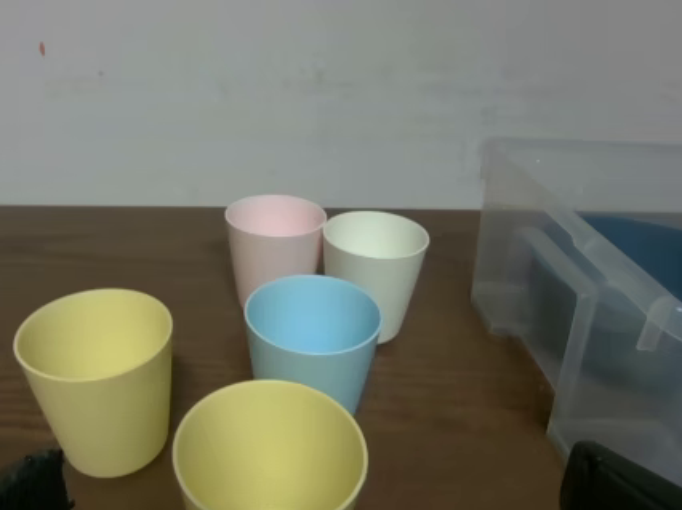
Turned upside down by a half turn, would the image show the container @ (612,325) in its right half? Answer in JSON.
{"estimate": "no"}
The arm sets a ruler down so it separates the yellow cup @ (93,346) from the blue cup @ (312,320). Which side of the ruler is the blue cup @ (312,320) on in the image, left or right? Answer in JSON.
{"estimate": "right"}
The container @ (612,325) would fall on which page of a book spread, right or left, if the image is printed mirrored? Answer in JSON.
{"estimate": "left"}
